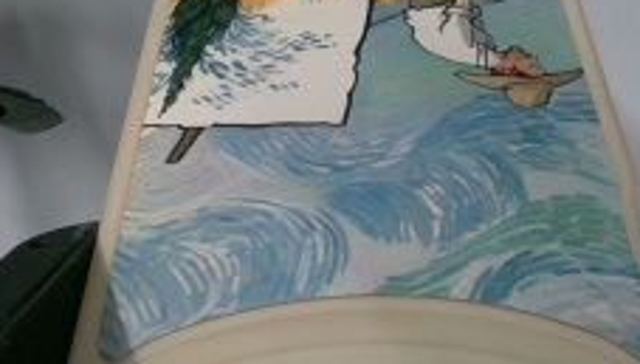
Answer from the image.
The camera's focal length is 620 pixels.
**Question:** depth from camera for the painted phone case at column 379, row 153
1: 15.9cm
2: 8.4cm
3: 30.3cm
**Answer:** 2

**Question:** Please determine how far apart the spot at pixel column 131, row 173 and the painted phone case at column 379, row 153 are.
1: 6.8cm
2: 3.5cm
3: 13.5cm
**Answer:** 2

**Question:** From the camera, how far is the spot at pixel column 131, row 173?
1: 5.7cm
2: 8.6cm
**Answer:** 2

